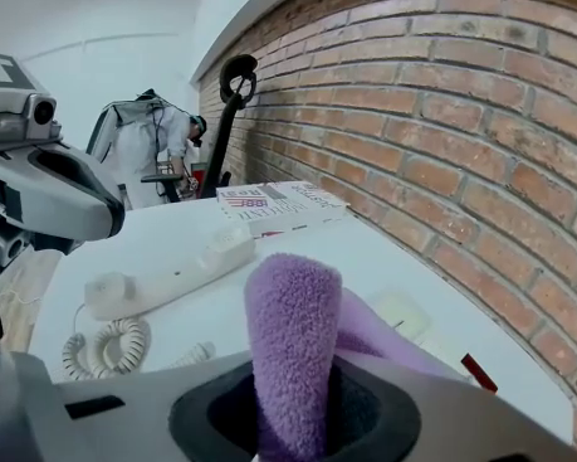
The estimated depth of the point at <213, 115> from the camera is 158 cm.
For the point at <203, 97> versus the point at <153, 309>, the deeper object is the point at <203, 97>.
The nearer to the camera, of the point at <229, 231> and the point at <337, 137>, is the point at <229, 231>.
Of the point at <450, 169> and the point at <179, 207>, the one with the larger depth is the point at <179, 207>.
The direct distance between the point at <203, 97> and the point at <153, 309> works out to 261 cm.
